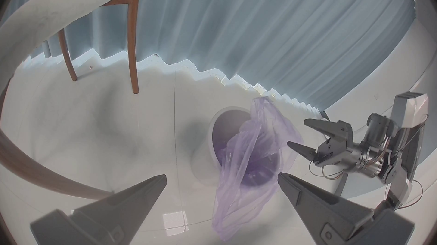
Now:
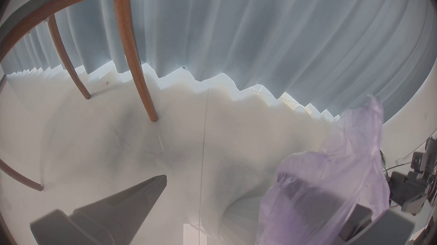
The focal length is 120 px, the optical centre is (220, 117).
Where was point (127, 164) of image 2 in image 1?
[117, 124]
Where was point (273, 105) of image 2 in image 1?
[228, 84]
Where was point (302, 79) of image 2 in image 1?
[250, 64]
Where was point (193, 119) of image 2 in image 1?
[165, 92]
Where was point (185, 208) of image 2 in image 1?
[164, 151]
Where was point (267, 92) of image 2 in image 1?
[222, 74]
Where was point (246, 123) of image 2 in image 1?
[204, 95]
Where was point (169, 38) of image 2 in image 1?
[148, 31]
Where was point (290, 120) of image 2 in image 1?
[240, 95]
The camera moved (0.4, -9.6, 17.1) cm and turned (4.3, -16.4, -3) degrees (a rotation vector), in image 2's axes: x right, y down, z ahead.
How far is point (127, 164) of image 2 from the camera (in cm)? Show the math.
Same point in image 1: (117, 124)
Lens distortion: too large to triangulate
Estimated depth ≈ 28.3 cm
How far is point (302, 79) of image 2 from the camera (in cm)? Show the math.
Same point in image 1: (250, 64)
Lens distortion: too large to triangulate
Estimated depth ≈ 54.3 cm
